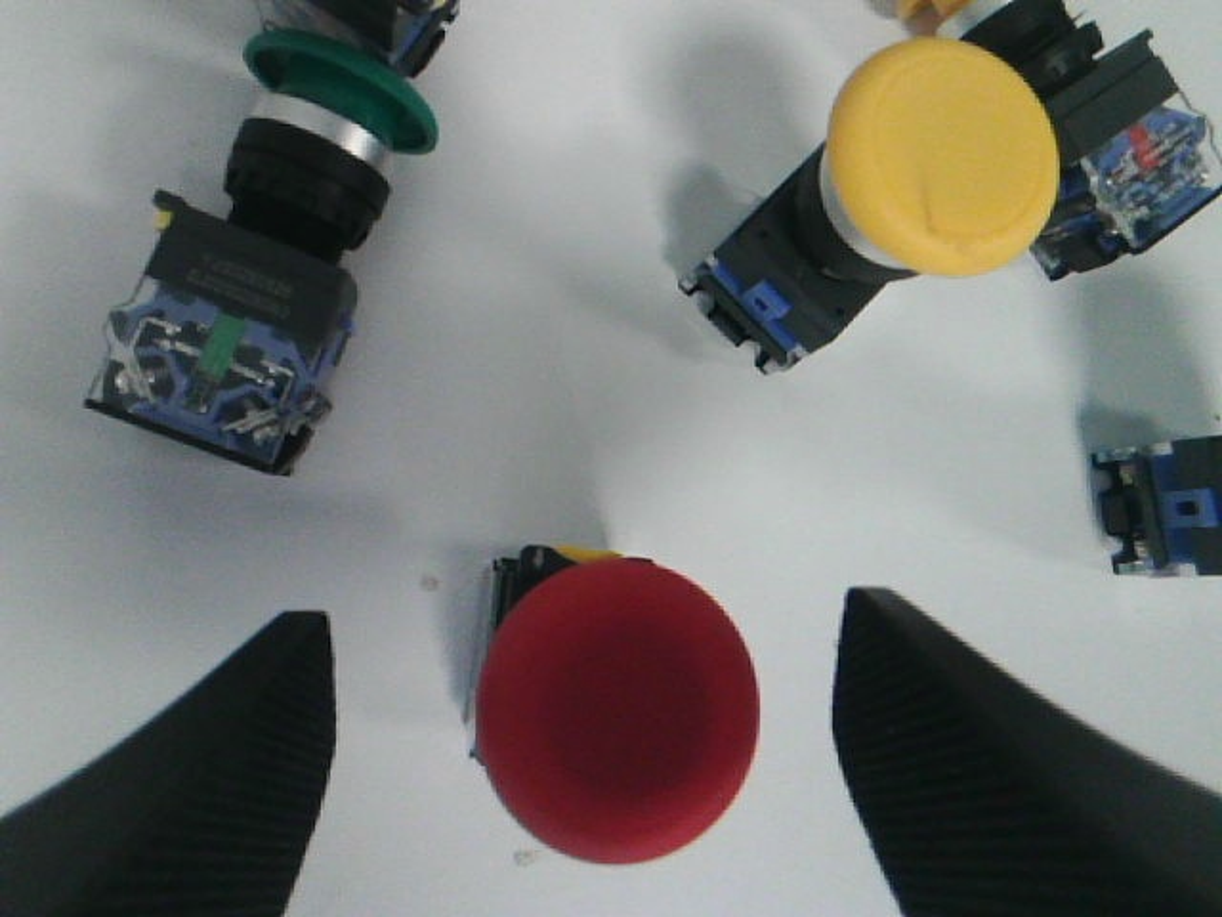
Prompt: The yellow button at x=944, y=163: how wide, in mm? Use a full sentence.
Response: Side to side, the width of the yellow button at x=944, y=163 is about 39 mm.

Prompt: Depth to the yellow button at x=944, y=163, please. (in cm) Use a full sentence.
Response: Relative to the camera, the yellow button at x=944, y=163 sits at a depth of 14.7 cm.

